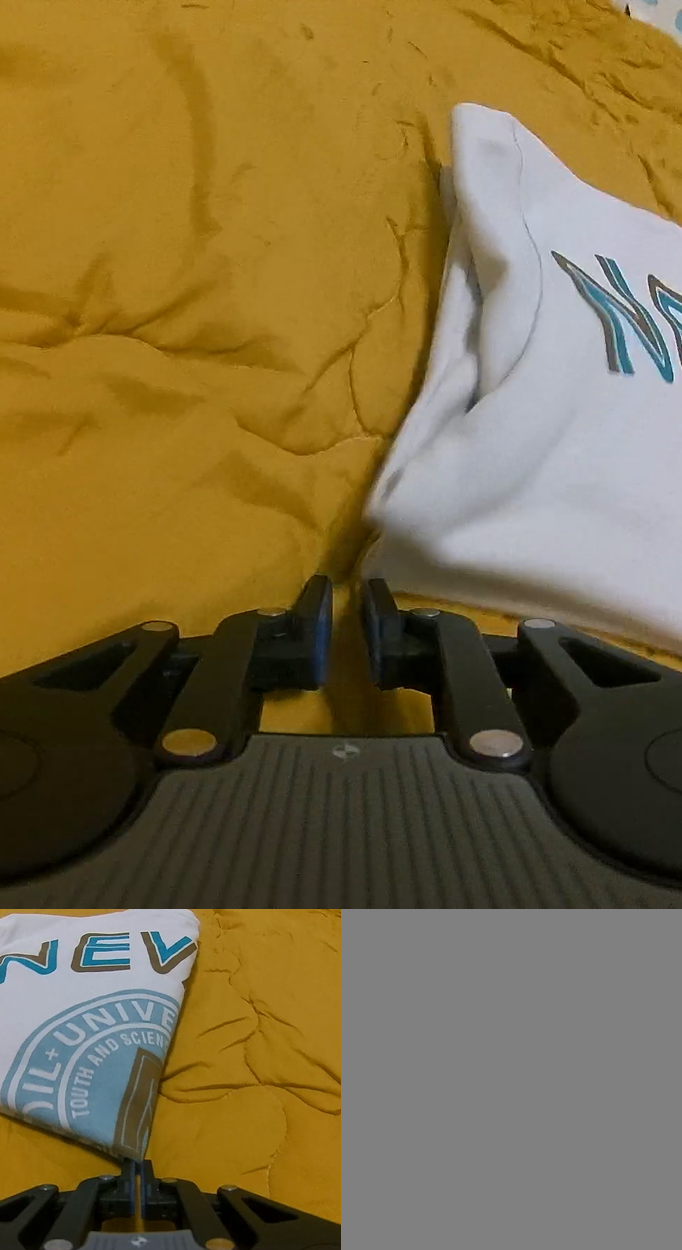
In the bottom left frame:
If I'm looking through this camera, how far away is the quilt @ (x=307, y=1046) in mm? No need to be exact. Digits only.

211

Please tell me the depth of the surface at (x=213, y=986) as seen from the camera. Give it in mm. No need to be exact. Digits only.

259

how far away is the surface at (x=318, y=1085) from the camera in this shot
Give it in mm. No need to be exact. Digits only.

185

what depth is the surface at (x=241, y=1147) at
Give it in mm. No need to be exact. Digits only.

151

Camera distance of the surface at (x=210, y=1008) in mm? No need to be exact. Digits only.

234

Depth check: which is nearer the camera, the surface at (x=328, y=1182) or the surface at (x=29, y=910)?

surface at (x=328, y=1182)

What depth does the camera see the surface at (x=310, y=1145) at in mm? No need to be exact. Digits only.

152

